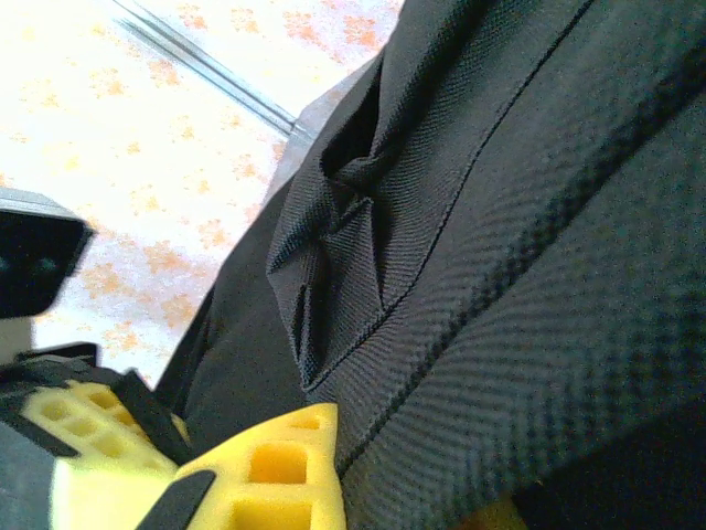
farther from viewpoint pixel (138, 230) vs pixel (39, 268): pixel (138, 230)
distance pixel (164, 118) to pixel (179, 264) (inches): 9.8
pixel (179, 264) z-depth (inches): 28.6
camera range to pixel (170, 97) (inches): 28.9
pixel (301, 66) camera depth (inches): 27.6
